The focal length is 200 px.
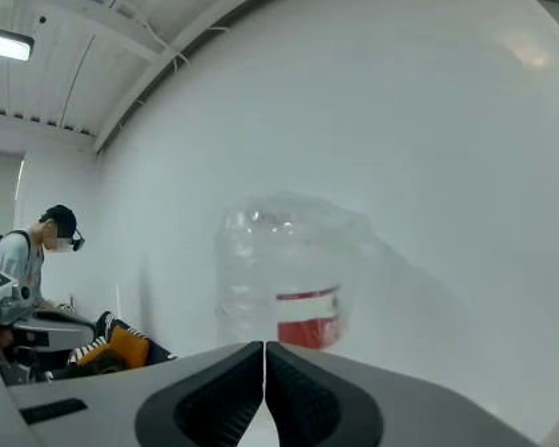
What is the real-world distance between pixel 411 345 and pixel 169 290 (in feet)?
3.668

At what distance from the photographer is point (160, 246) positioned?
3.525 feet

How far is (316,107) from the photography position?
27.04 inches

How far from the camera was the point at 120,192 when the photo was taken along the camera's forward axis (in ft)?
5.069

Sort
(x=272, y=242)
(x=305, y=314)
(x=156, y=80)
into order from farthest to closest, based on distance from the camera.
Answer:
(x=156, y=80) → (x=272, y=242) → (x=305, y=314)

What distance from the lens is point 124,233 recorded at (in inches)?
54.74

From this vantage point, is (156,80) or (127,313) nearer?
(127,313)

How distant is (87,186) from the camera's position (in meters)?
1.960

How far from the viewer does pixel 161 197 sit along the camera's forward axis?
112.8cm

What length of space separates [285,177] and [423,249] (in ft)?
1.587

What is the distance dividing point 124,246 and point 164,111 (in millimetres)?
1110

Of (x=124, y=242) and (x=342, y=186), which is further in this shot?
(x=124, y=242)

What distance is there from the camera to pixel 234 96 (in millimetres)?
917

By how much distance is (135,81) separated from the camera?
56.11 inches

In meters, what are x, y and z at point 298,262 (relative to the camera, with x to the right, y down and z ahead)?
(0.030, 0.060, 0.305)

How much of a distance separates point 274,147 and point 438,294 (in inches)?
27.89

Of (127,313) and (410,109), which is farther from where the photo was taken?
(127,313)

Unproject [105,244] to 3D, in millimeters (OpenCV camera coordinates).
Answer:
(-1757, 162, 1636)

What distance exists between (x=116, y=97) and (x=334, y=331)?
8.555ft

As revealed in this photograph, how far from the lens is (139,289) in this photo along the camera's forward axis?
118.1 cm

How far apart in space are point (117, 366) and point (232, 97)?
64.75 inches

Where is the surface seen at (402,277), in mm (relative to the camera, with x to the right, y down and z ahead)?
(326, 134, 476)

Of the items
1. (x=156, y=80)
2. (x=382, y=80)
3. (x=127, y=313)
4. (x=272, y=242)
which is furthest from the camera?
(x=156, y=80)
